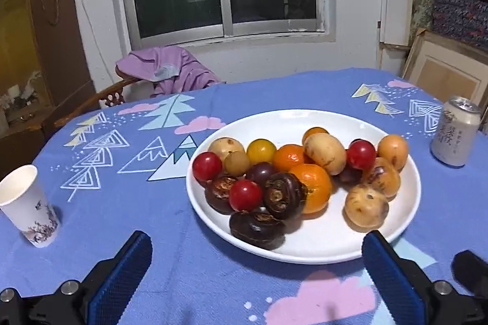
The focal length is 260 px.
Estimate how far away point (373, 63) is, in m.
1.38
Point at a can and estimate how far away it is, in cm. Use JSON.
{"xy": [452, 144], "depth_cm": 28.0}
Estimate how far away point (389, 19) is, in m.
1.19
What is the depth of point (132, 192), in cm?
30.3
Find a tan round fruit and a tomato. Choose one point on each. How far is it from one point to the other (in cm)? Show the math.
Tan round fruit: pixel (324, 149), depth: about 23.6 cm
Tomato: pixel (207, 166), depth: about 26.1 cm
Gap in the image plane: about 11.4 cm
Depth gap = 26.1 - 23.6 = 2.5 cm
Straight-line distance = sqrt(gap in the image plane^2 + depth gap^2) = sqrt(11.4^2 + 2.5^2) = 11.7 cm
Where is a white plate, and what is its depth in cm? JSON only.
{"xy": [324, 240], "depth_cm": 22.0}
